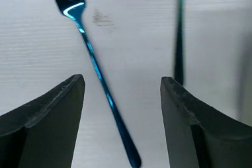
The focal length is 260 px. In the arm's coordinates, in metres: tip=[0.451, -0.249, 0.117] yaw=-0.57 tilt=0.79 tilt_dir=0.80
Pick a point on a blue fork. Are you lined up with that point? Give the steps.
Blue fork: pixel (85, 41)
Spot straight below the gripper: (106, 60)
Gap right in the image ≈ -0.019 m
Gap up in the image ≈ 0.017 m
Image right, in the arm's axes = (cos(yaw), sin(yaw)) = (cos(-0.57), sin(-0.57)) = (0.842, -0.540)
Image up, in the arm's axes = (-sin(yaw), cos(yaw)) = (0.540, 0.842)
Move = gap right × image right + gap up × image up = -0.019 × (0.842, -0.540) + 0.017 × (0.540, 0.842) = (-0.007, 0.025) m
Target = tip + move = (0.451, -0.249) + (-0.007, 0.025) = (0.444, -0.224) m
Length of the move = √((-0.007)² + 0.025²) = 0.026 m
Lined up (within 0.02 m)? 0.026 ≥ 0.02, so no
